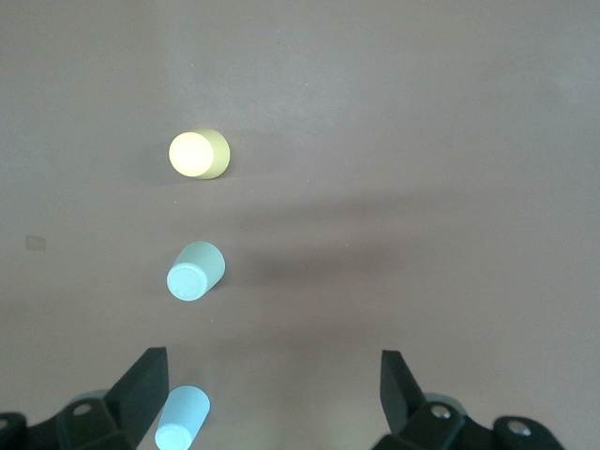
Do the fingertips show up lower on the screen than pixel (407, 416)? no
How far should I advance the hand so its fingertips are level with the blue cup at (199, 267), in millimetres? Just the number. 335
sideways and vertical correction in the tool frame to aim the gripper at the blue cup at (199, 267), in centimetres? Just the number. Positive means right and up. [-12.8, -3.6]
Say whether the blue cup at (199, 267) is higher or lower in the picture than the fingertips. higher
